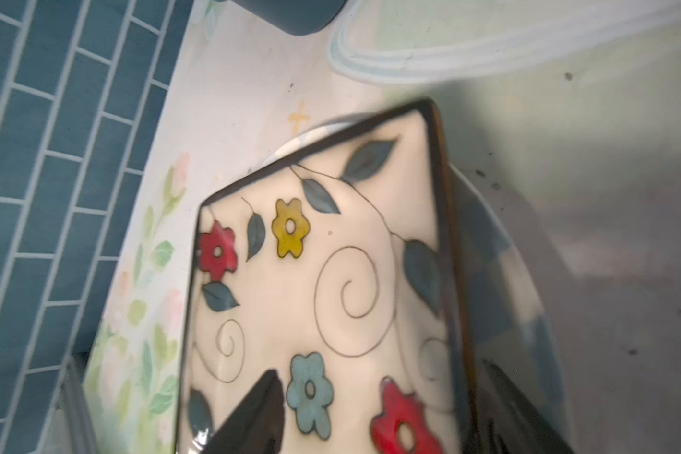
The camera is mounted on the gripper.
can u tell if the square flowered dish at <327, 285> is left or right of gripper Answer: left
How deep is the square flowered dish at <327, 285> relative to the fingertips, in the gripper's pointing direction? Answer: 6.0 centimetres
